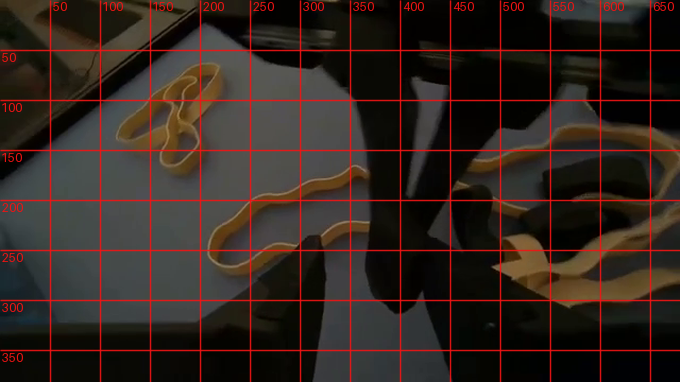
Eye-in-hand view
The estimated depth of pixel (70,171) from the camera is 14.8 inches.
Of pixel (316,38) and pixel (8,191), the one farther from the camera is pixel (8,191).
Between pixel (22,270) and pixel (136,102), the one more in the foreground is pixel (22,270).
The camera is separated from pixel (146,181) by 13.3 inches.
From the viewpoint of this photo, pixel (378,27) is 4.3 inches away.
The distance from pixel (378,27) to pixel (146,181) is 12.2 inches.
